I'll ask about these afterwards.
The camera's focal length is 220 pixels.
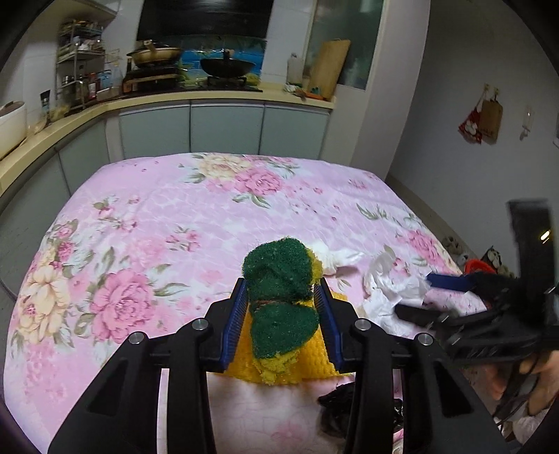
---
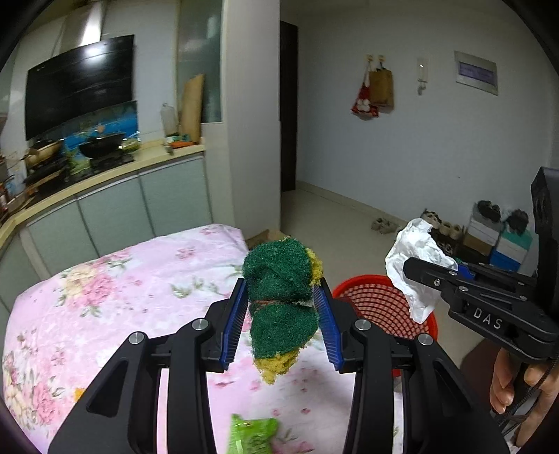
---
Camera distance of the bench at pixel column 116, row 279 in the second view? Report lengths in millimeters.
324
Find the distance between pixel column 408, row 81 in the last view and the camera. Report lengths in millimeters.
1188
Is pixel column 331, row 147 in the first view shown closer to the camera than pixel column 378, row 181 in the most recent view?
yes
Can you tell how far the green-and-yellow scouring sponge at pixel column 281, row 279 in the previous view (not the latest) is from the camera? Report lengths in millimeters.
99
